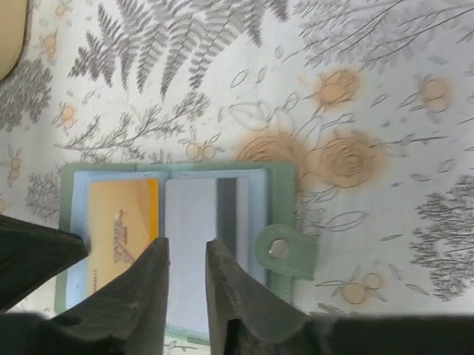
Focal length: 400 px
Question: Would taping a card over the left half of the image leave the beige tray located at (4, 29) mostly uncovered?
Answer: no

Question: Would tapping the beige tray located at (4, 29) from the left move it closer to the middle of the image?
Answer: yes

